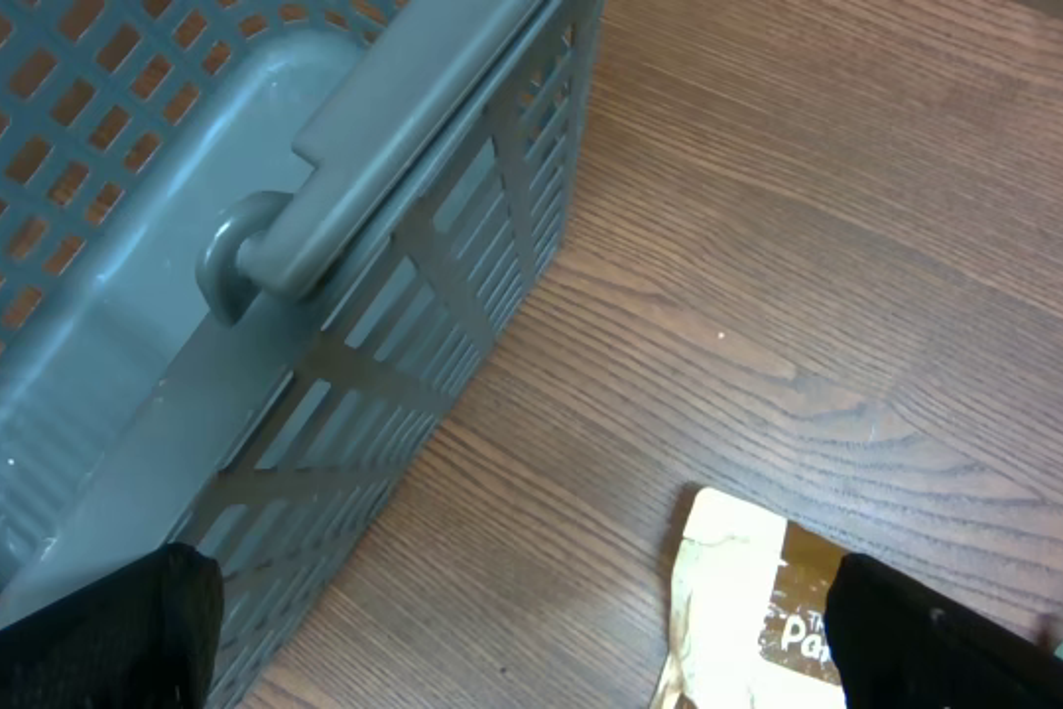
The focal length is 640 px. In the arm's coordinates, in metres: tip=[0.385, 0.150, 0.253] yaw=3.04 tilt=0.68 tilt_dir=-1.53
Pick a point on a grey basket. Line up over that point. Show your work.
Grey basket: pixel (123, 121)
Spot straight below the gripper: (566, 521)
Gap right in the image ≈ -0.240 m
Gap up in the image ≈ 0.210 m
Image right, in the arm's axes = (cos(yaw), sin(yaw)) = (cos(3.04), sin(3.04)) = (-0.995, 0.101)
Image up, in the arm's axes = (-sin(yaw), cos(yaw)) = (-0.101, -0.995)
Move = gap right · image right + gap up · image up = -0.240 · (-0.995, 0.101) + 0.210 · (-0.101, -0.995) = (0.218, -0.233) m
New position = tip + move = (0.385, 0.150) + (0.218, -0.233) = (0.603, -0.083) m
Length of the move = √(0.218² + (-0.233)²) = 0.319 m
Lined up already (within 0.02 m)? 0.319 ≥ 0.02, so no
